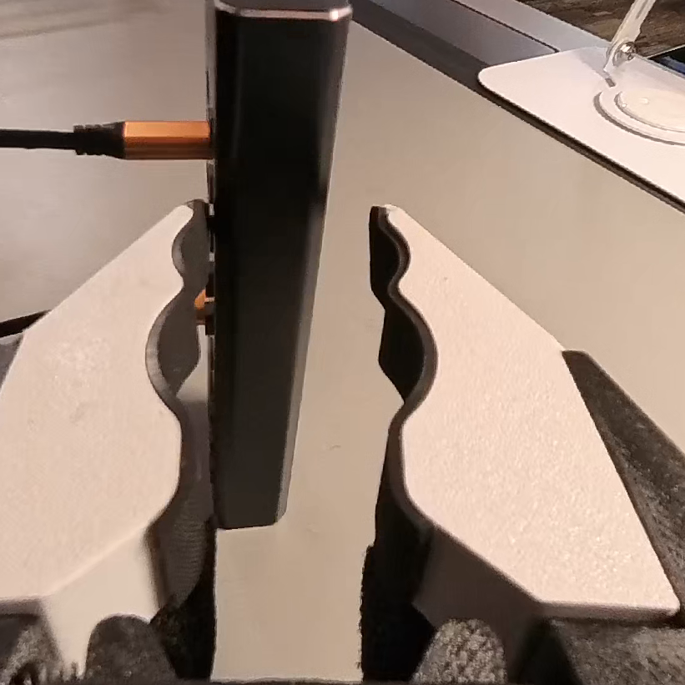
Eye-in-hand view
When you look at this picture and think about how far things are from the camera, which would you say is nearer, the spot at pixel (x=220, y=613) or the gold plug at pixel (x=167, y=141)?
the gold plug at pixel (x=167, y=141)

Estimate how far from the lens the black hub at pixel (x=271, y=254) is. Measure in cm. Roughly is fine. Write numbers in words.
fourteen centimetres

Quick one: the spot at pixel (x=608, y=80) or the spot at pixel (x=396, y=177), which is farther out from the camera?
the spot at pixel (x=608, y=80)

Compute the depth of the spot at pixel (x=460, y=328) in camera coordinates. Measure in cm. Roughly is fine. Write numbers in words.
ten centimetres

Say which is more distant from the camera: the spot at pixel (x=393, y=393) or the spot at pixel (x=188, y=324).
the spot at pixel (x=393, y=393)

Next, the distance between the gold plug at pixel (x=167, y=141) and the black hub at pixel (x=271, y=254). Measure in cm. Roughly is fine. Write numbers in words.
three centimetres

